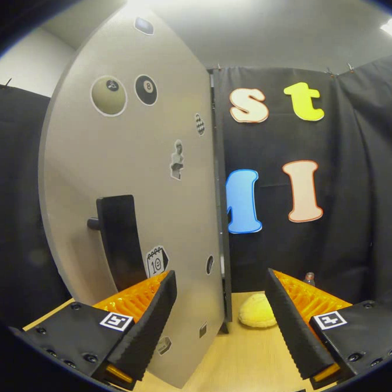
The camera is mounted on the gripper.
estimated depth of the soft yellow shoe at (257,311): 51 cm.
depth of the surface at (334,171): 72 cm.
spatial distance the soft yellow shoe at (257,311) to the surface at (246,264): 34 cm.
range the surface at (334,171) to the surface at (238,330): 87 cm.
